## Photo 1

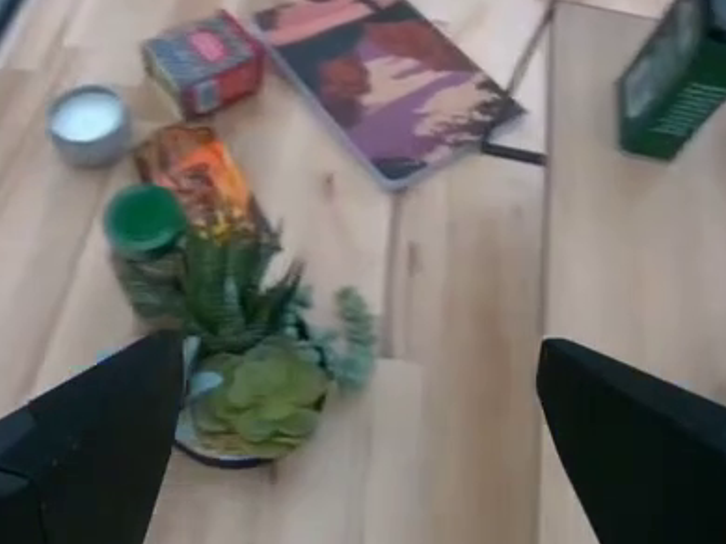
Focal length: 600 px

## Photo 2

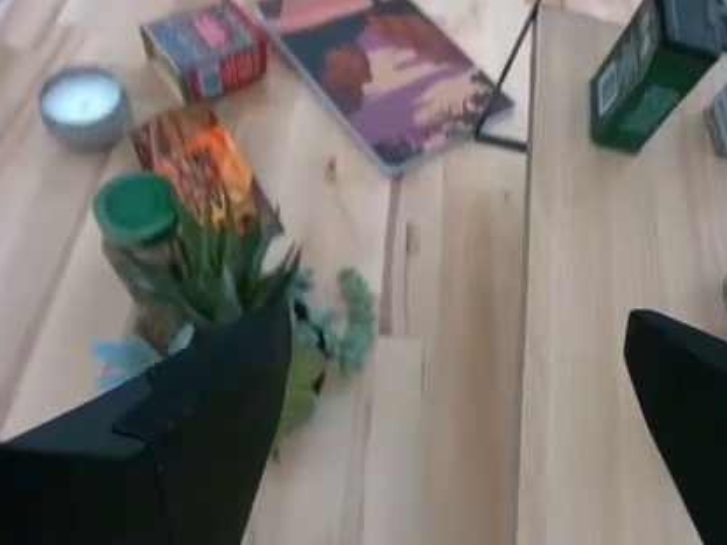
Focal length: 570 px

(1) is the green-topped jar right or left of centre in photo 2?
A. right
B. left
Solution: B
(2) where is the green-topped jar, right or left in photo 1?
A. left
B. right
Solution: A
